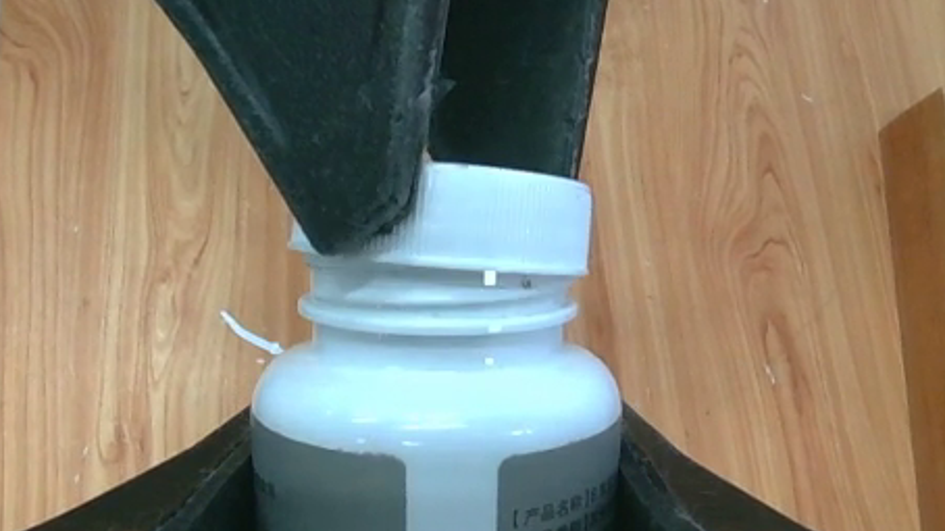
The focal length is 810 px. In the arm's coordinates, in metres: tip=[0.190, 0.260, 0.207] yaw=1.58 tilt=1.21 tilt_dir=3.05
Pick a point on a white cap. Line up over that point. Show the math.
White cap: pixel (477, 215)
Where the gripper would land: (443, 409)
Gap right in the picture: about -0.010 m, ignoring height (the point only appears right of the landing spot because of the viewpoint)
Gap up in the picture: about 0.010 m
Picture right, in the arm's axes = (cos(yaw), sin(yaw)) = (cos(1.58), sin(1.58)) = (-0.009, 1.000)
Picture up, in the arm's axes = (-sin(yaw), cos(yaw)) = (-1.000, -0.009)
Move = gap right * picture right + gap up * picture up = -0.010 * (-0.009, 1.000) + 0.010 * (-1.000, -0.009) = (-0.010, -0.010) m
New position = tip + move = (0.190, 0.260) + (-0.010, -0.010) = (0.180, 0.250) m
Distance to move = sqrt((-0.010)^2 + (-0.010)^2) = 0.014 m
Lined up already (within 0.02 m)? 0.014 < 0.02, so yes
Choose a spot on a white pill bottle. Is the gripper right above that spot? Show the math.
White pill bottle: pixel (436, 438)
Where the gripper would land: (443, 409)
Gap right in the picture: about -0.013 m
Gap up in the picture: about -0.015 m
Picture right, in the arm's axes = (cos(yaw), sin(yaw)) = (cos(1.58), sin(1.58)) = (-0.009, 1.000)
Picture up, in the arm's axes = (-sin(yaw), cos(yaw)) = (-1.000, -0.009)
Move = gap right * picture right + gap up * picture up = -0.013 * (-0.009, 1.000) + (-0.015) * (-1.000, -0.009) = (0.015, -0.013) m
New position = tip + move = (0.190, 0.260) + (0.015, -0.013) = (0.205, 0.247) m
Distance to move = sqrt(0.015^2 + (-0.013)^2) = 0.01985 m
Lined up (within 0.02 m)? 0.01985 < 0.02, so yes
